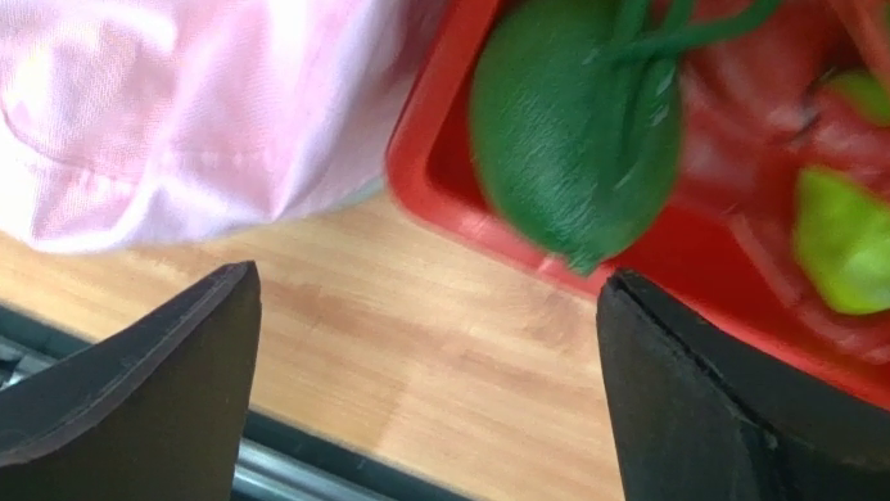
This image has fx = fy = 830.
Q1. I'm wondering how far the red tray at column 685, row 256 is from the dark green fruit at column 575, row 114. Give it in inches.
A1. About 3.6 inches apart.

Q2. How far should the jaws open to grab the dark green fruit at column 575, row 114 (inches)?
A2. Just about 2.4 inches.

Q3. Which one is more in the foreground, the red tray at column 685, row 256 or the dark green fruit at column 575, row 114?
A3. The dark green fruit.

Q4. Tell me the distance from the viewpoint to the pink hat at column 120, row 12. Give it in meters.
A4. 0.233 meters or so.

